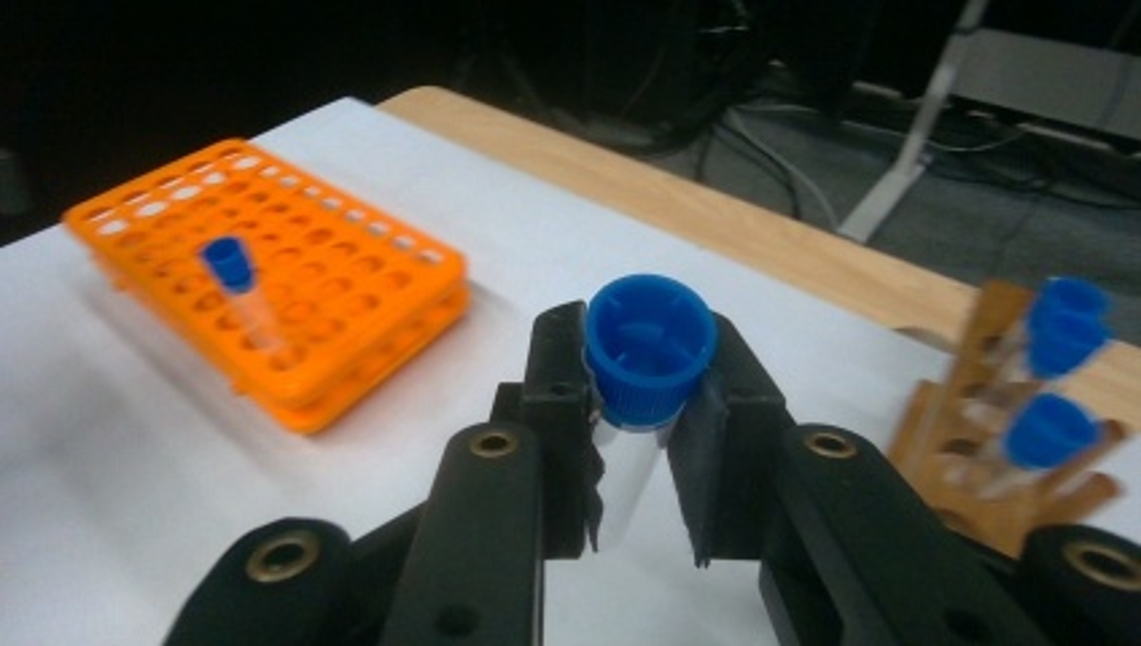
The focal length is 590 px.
How much jaw opening does the blue cap at (652, 327) require? (in cm) -> About 1.8 centimetres.
depth from camera for the blue cap at (652, 327)
(in cm) -> It's about 8.7 centimetres away.
How far from the camera would you say the smooth orange plastic perforated rack at (361, 286) is? (in cm) -> Roughly 31.0 centimetres from the viewpoint.
